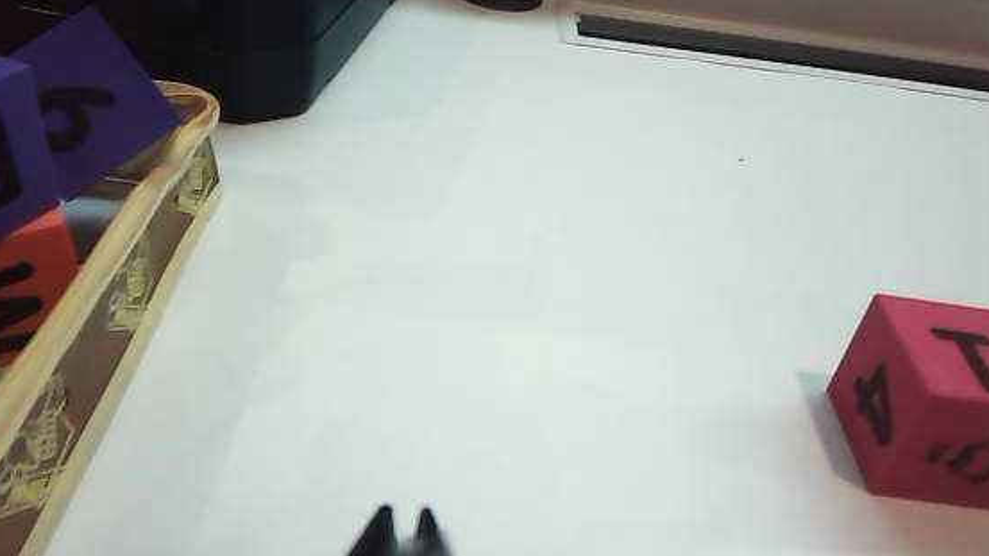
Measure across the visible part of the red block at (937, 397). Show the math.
True span: about 6.9 cm
Endpoints: (924, 500), (950, 305)
Span in pixels = sqrt((950 - 924)^2 + (500 - 305)^2) = 197 px
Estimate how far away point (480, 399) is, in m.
0.296
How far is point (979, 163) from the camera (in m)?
0.517
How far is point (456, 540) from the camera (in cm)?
24.7
